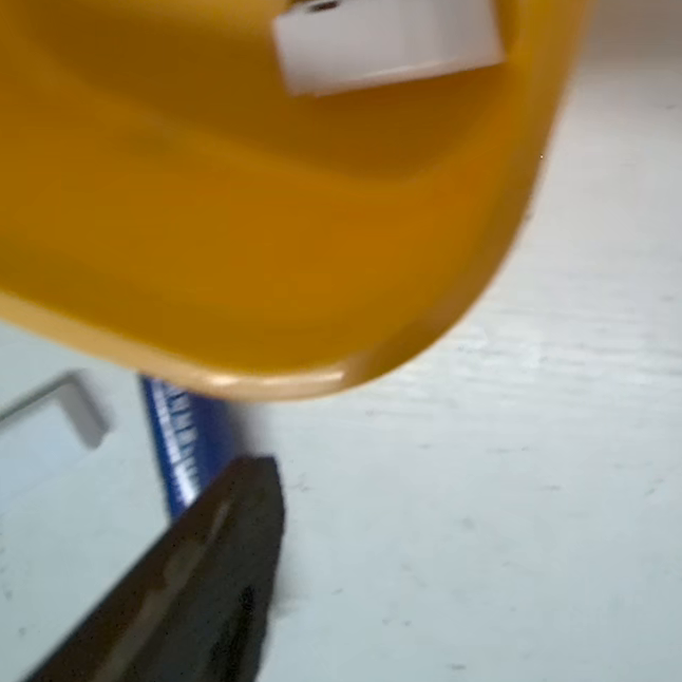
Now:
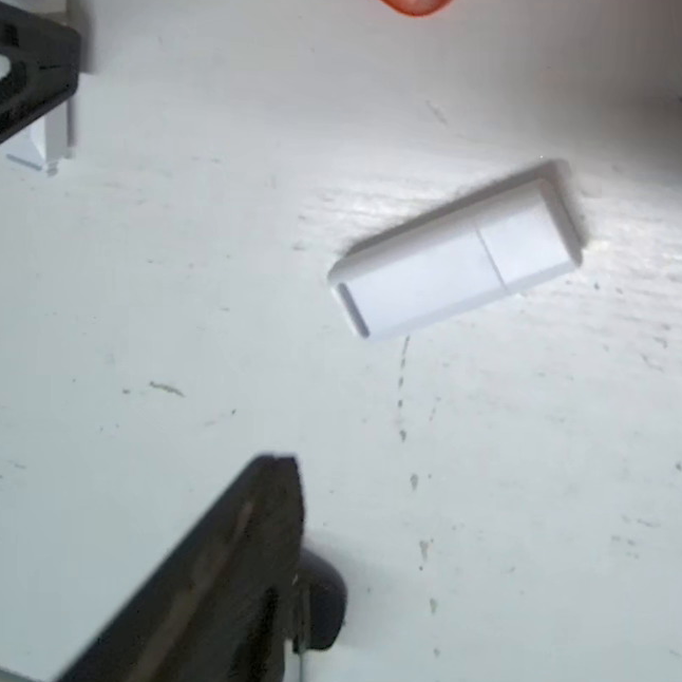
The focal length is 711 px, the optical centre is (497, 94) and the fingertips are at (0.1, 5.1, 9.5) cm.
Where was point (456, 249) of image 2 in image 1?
[5, 444]
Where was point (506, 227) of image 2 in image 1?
[35, 424]
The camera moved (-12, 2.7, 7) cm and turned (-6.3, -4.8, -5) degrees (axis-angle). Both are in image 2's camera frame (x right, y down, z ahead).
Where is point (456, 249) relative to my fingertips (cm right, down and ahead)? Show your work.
Match in image 1: (5, 444)
Lens distortion: small
Without the rotation = (5, 444) rotated by (6.3, 4.8, 5) degrees = (84, 300)
Disparity in x = 84 - 456 = -372 px
Pixels from centre = 84 - 497 = -413 px
Depth = (focal length * move right - pixels from centre * move ahead) / disparity = (711 * (-12) - (-413) * 7) / (-372) = (-8532 - (-2891)) / (-372) = -5641 / (-372) = 15.2 cm
Right of the camera: about -0.9 cm
Down from the camera: about 3.1 cm
From the fingertips = (right, down, depth) - fingertips = (-0.9, 3.1, 15.2) - (0.1, 5.1, 9.5) = (-1.0, -2.0, 5.7) cm
Between the fingers? no
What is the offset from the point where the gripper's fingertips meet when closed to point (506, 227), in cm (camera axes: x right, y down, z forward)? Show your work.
Match in image 1: (35, 424)
Lens distortion: small
Without the rotation = (35, 424) rotated by (6.3, 4.8, 5) degrees = (110, 285)
Disparity in x = 110 - 506 = -396 px
Pixels from centre = 110 - 497 = -387 px
Depth = (focal length * move right - pixels from centre * move ahead) / disparity = (711 * (-12) - (-387) * 7) / (-396) = (-8532 - (-2709)) / (-396) = -5823 / (-396) = 14.7 cm
Right of the camera: about 0.2 cm
Down from the camera: about 2.6 cm
From the fingertips = (right, down, depth) - fingertips = (0.2, 2.6, 14.7) - (0.1, 5.1, 9.5) = (0.1, -2.5, 5.2) cm
Between the fingers? no
